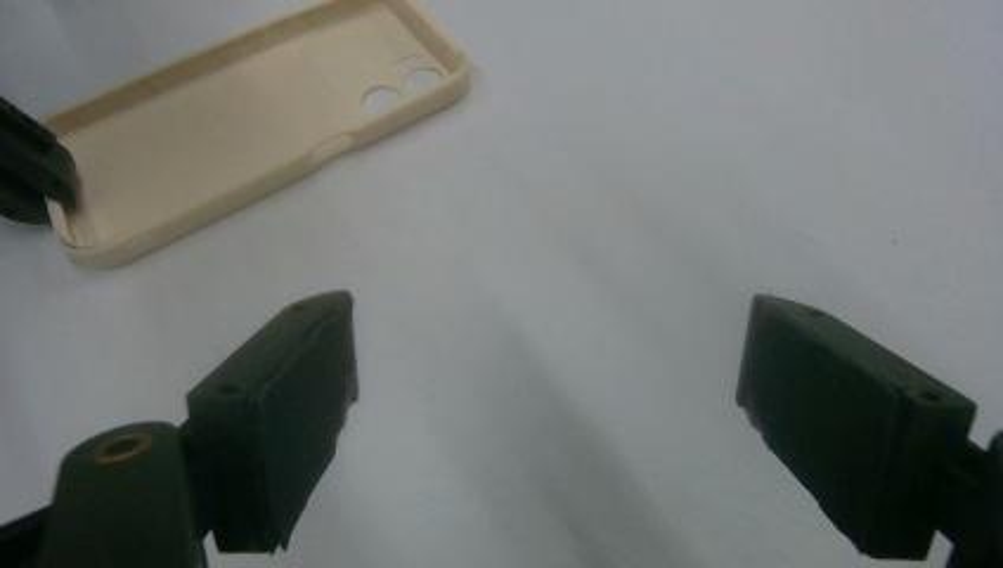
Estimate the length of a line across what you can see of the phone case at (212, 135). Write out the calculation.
Real size ≈ 17.2 cm
Endpoints: (48, 207), (445, 34)
Apparent size = √((445 - 48)² + (207 - 34)²) = 433 px
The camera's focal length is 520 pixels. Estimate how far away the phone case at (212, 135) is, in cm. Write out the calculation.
Distance from the camera = focal length · real size / apparent size = 520 · 17.2 / 433 = 20.7 cm
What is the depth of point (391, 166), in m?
0.21
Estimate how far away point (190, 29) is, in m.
0.24
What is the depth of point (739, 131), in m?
0.21
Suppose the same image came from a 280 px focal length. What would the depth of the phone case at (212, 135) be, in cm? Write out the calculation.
Distance from the camera = focal length · real size / apparent size = 280 · 17.2 / 433 = 11.1 cm
